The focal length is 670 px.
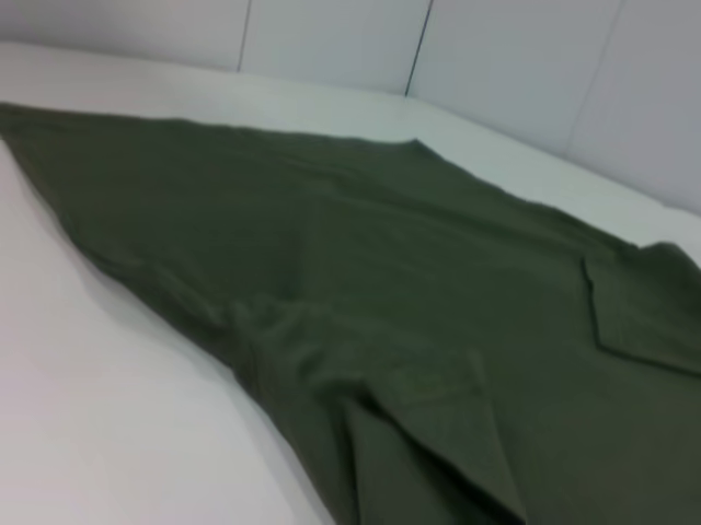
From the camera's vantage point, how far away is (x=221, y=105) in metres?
0.851

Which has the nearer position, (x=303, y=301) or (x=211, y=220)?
(x=303, y=301)

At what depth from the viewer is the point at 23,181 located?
18.71 inches

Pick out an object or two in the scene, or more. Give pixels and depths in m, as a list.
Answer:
- shirt [362,316]: 0.394 m
- table [110,415]: 0.270 m

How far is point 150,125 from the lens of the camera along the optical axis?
26.91 inches

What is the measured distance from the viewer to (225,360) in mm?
324

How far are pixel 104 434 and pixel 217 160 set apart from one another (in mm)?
405

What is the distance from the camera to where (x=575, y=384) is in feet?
1.263

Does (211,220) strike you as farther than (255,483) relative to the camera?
Yes

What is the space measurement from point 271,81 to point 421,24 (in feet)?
1.204

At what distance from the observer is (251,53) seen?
1.108 m

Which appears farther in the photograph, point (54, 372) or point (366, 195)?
point (366, 195)

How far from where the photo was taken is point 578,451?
324mm

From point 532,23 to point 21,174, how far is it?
91.2cm

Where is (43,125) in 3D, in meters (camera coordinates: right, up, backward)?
(-0.268, 0.127, -0.602)

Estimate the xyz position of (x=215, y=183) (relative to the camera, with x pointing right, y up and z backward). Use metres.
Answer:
(-0.108, 0.071, -0.566)

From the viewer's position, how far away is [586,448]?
32.8cm

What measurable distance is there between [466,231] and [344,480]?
1.227 ft
